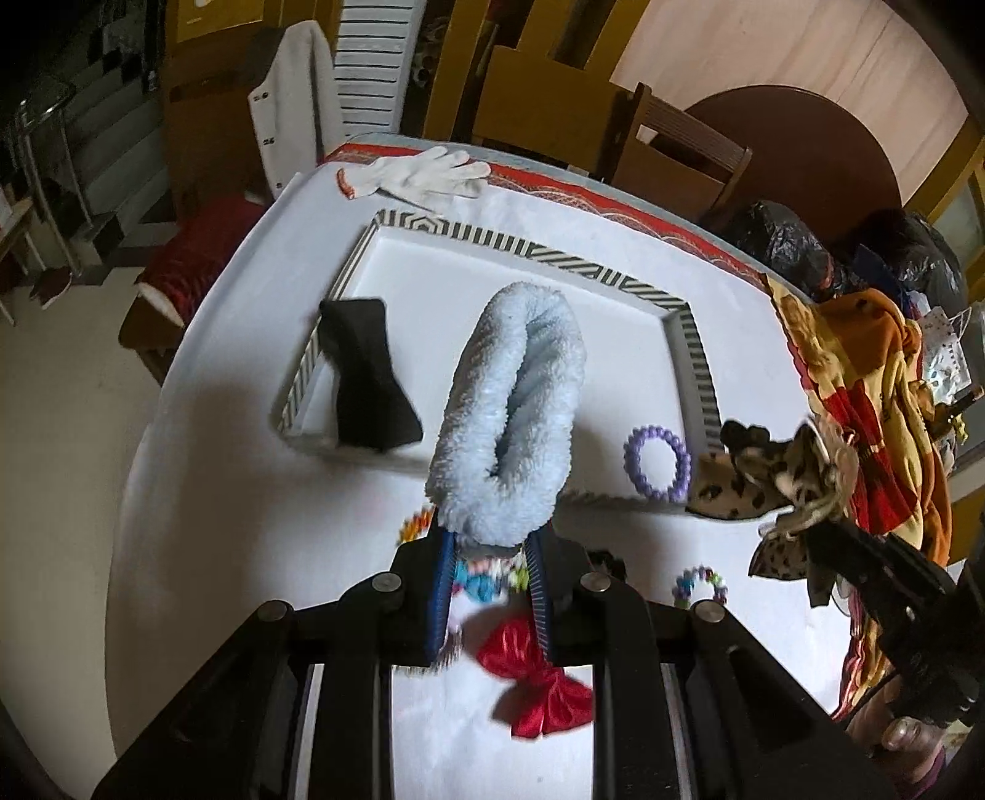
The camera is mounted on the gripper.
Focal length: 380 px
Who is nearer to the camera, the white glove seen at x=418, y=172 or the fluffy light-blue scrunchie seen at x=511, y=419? The fluffy light-blue scrunchie is nearer.
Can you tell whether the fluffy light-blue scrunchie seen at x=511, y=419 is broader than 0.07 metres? No.
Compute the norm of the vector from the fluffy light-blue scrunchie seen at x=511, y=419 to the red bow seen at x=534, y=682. My estimate is 0.183 metres.
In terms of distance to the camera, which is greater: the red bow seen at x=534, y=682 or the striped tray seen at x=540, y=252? Probably the striped tray.
